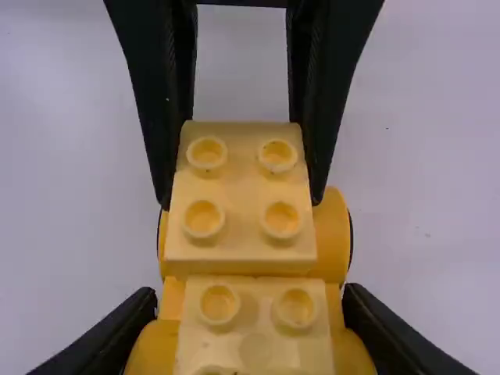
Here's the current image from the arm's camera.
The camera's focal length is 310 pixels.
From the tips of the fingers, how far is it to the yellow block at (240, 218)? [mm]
40

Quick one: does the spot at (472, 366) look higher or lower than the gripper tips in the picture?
lower

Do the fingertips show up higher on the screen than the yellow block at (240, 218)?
no

